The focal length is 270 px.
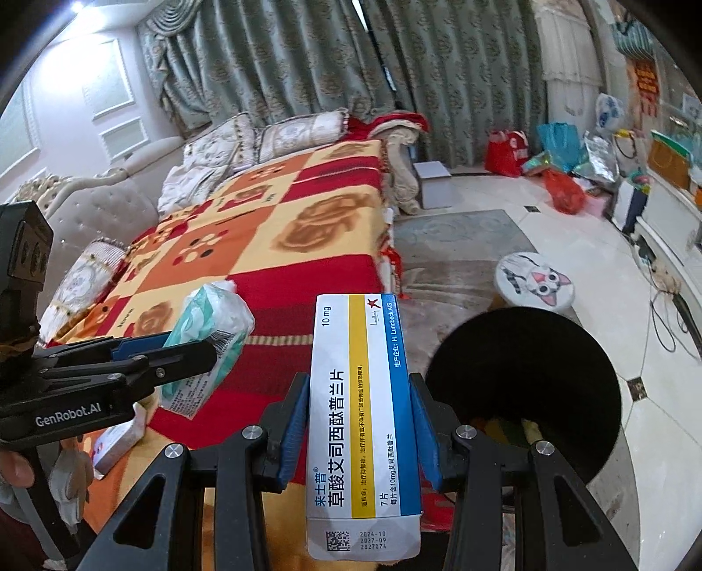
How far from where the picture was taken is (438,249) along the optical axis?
1.111m

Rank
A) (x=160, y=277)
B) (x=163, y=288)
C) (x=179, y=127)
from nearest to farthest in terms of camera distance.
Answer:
(x=163, y=288), (x=160, y=277), (x=179, y=127)

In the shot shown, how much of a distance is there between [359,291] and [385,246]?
0.205 meters

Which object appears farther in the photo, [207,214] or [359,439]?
[207,214]

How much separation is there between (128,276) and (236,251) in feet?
2.690

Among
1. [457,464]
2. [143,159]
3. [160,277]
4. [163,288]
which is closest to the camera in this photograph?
[457,464]

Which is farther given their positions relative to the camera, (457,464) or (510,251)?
(510,251)

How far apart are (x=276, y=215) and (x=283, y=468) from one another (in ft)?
1.754

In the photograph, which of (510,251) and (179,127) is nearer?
(510,251)

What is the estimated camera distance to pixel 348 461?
0.089 metres

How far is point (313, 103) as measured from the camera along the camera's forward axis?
56.26 inches

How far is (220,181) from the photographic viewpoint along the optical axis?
58.89 inches

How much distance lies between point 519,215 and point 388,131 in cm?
80.9

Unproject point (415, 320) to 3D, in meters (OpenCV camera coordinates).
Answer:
(0.205, 0.027, 0.875)

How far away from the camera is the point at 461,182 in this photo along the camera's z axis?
62.11 inches

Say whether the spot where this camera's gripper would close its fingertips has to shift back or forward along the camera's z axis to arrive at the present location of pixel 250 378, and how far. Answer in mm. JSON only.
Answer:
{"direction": "forward", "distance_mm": 120}

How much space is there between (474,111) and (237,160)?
178.9 centimetres

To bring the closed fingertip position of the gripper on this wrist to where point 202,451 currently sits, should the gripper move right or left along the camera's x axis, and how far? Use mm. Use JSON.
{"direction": "left", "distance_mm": 50}

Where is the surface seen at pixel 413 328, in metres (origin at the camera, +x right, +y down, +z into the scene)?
(0.193, 0.051, 0.859)

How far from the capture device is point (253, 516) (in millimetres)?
47

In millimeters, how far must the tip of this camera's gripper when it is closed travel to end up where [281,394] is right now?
125

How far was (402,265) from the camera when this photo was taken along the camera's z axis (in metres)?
1.085

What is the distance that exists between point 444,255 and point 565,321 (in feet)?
2.978

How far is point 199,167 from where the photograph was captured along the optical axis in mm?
1516

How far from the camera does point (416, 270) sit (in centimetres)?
104.8

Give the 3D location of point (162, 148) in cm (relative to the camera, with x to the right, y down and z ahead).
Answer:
(-151.0, -129.5, 144.3)

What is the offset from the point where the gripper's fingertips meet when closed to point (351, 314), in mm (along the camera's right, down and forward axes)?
(-2, -36, 5)
